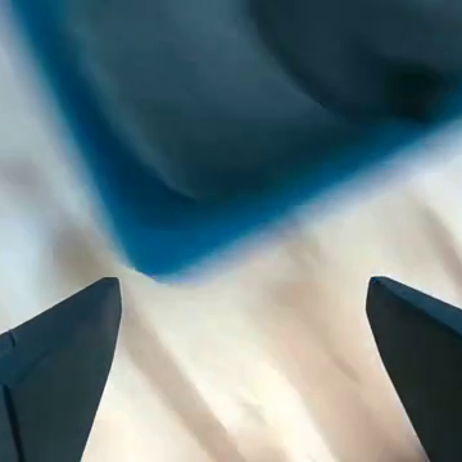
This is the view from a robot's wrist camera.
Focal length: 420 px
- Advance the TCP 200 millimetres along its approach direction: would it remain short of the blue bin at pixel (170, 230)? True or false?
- False
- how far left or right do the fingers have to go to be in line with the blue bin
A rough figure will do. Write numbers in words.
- Left thirty-five millimetres
